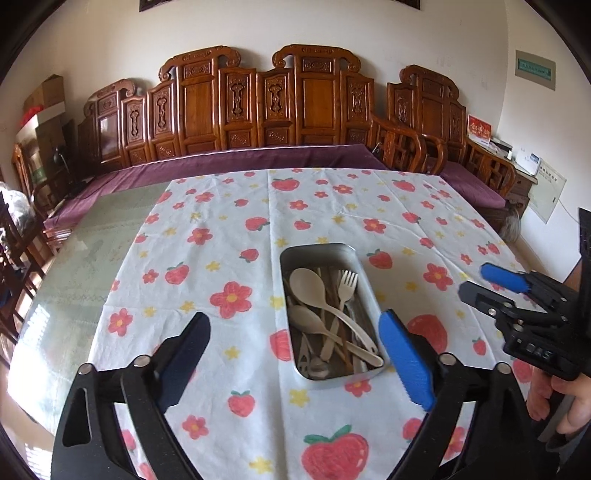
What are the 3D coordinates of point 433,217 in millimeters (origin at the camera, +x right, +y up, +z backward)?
(374, 66, -535)

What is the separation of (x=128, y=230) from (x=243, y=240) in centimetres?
33.3

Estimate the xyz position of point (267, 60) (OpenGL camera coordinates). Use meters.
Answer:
(-0.162, 1.058, -1.022)

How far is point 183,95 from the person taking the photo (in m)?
1.04

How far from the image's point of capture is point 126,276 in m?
0.36

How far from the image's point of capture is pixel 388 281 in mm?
372

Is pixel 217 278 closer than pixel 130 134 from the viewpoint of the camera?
Yes

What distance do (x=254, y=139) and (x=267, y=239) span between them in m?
0.99

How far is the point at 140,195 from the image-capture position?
0.62 meters

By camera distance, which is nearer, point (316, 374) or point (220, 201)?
point (316, 374)

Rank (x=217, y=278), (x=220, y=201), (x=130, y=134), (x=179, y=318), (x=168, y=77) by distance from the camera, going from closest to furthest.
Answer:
(x=179, y=318) < (x=217, y=278) < (x=220, y=201) < (x=168, y=77) < (x=130, y=134)

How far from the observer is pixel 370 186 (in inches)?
25.18

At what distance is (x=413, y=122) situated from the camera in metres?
1.21

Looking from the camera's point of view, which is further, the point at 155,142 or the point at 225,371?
the point at 155,142

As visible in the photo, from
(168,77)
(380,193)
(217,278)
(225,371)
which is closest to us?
(225,371)

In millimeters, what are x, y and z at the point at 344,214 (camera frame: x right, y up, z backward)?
(115, 61, -524)

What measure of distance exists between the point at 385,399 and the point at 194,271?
1.214ft

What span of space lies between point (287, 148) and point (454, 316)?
1.14 m

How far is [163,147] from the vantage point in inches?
45.71

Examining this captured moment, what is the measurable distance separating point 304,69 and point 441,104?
96.9cm

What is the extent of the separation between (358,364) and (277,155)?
104.8cm

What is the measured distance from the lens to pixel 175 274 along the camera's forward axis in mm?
373

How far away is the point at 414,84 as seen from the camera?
42.96 inches
